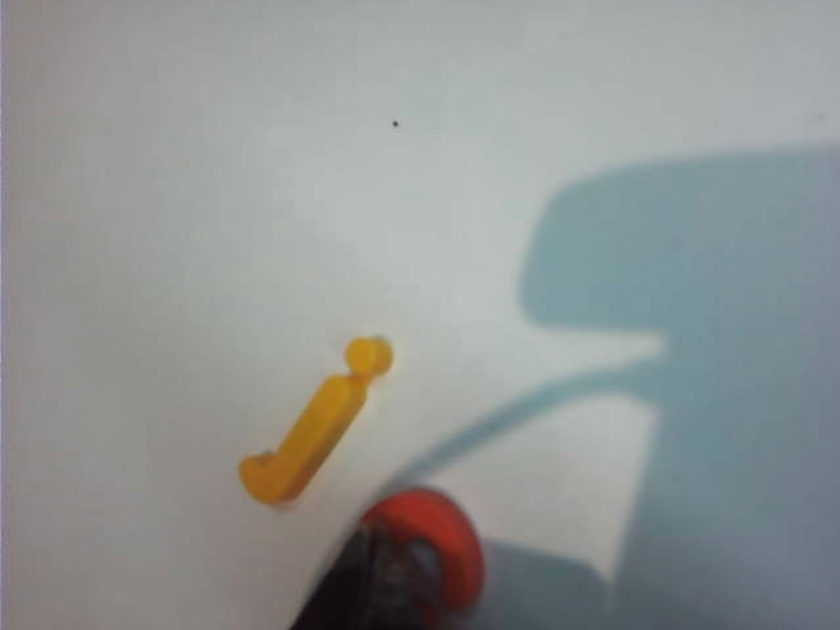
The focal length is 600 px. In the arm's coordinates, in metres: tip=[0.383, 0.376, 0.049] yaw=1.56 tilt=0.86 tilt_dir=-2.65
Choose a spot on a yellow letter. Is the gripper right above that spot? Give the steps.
Yellow letter: pixel (313, 425)
Where the gripper would land: (388, 540)
Gap right in the picture ~ -0.017 m
Gap up in the picture ~ 0.018 m
Picture right, in the arm's axes = (cos(yaw), sin(yaw)) = (cos(1.56), sin(1.56)) = (0.011, 1.000)
Picture up, in the arm's axes = (-sin(yaw), cos(yaw)) = (-1.000, 0.011)
Move = gap right * picture right + gap up * picture up = -0.017 * (0.011, 1.000) + 0.018 * (-1.000, 0.011) = (-0.018, -0.017) m
New position = tip + move = (0.383, 0.376) + (-0.018, -0.017) = (0.365, 0.359) m
Length of the move = sqrt((-0.018)**2 + (-0.017)**2) = 0.025 m
Lined up (within 0.02 m)? 0.025 >= 0.02, so no
